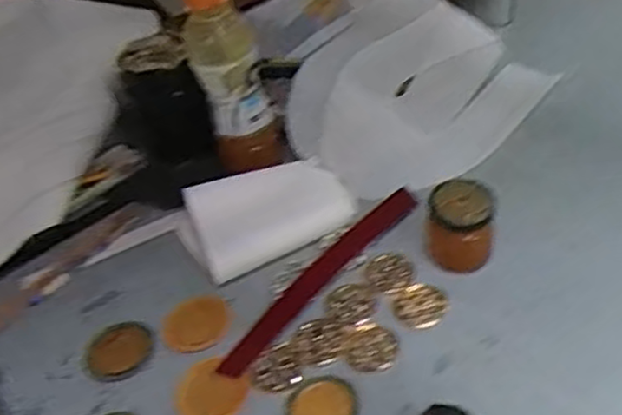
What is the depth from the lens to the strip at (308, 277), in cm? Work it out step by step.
Edges: (220, 374), (408, 191)
Physical span across the view: about 24.5 cm
Span in pixels = sqrt((408 - 220)^2 + (374 - 191)^2) = 262 px
Focal length: about 680 px
Distance = focal length * physical span / span in pixels = 680 * 24.5 / 262 = 63.6 cm
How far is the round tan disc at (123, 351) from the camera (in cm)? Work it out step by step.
Edges: (85, 351), (152, 351)
Physical span across the view: about 5.9 cm
Span in pixels = 152 - 85 = 67 px
Distance = focal length * physical span / span in pixels = 680 * 5.9 / 67 = 59.9 cm
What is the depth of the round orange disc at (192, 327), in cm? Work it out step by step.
Edges: (161, 323), (230, 322)
Physical span across the view: about 6.2 cm
Span in pixels = sqrt((230 - 161)^2 + (323 - 322)^2) = 69 px
Distance = focal length * physical span / span in pixels = 680 * 6.2 / 69 = 61.1 cm
